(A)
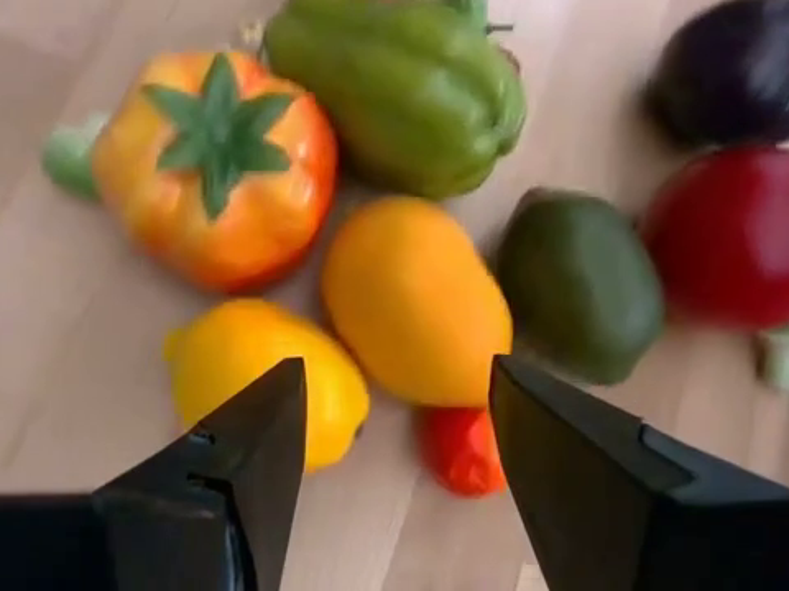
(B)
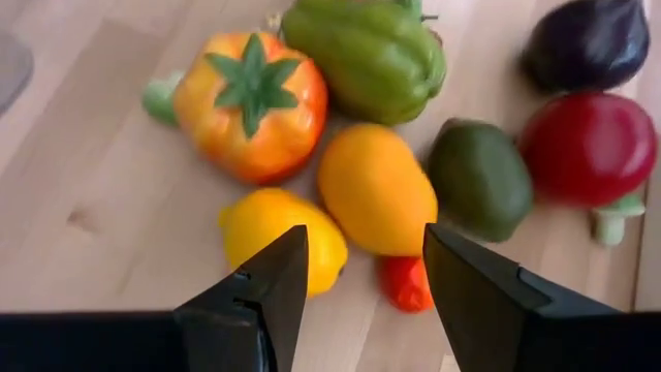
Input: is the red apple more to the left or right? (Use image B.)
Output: Right
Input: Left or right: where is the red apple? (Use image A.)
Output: Right
